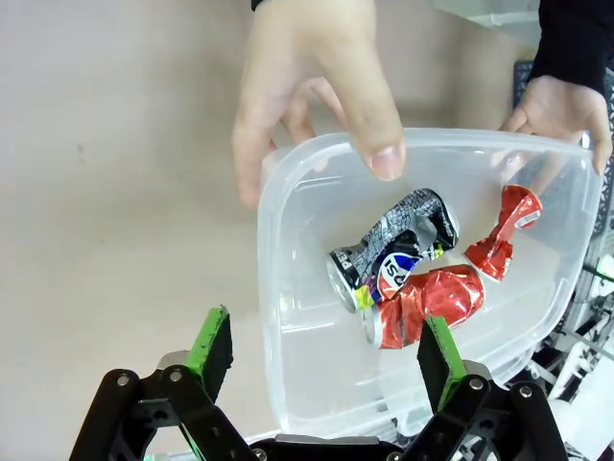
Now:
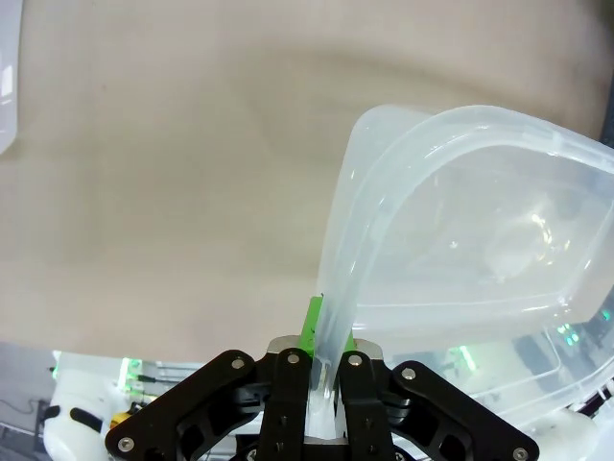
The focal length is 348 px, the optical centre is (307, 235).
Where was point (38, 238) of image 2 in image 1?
[60, 369]
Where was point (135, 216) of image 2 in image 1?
[147, 339]
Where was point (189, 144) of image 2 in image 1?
[184, 276]
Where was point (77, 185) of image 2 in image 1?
[92, 322]
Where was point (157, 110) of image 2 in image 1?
[154, 254]
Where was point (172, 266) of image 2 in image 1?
hidden
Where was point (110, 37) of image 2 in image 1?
[103, 197]
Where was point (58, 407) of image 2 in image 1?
out of view
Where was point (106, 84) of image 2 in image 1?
[107, 237]
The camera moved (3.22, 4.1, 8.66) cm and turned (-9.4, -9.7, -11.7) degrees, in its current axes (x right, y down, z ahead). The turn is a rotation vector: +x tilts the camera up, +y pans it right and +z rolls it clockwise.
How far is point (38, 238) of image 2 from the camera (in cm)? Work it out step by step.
In image 1: (60, 369)
Lens distortion: too large to triangulate
Depth ≈ 29.3 cm
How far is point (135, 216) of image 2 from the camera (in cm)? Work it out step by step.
In image 1: (147, 339)
Lens distortion: too large to triangulate
Depth ≈ 30.3 cm
